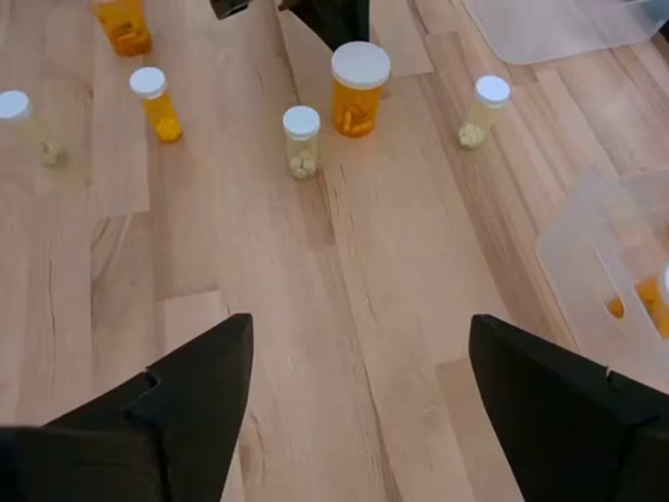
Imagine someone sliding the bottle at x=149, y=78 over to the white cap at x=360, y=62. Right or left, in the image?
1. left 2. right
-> 2
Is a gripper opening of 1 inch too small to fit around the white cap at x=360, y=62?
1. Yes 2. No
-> 1
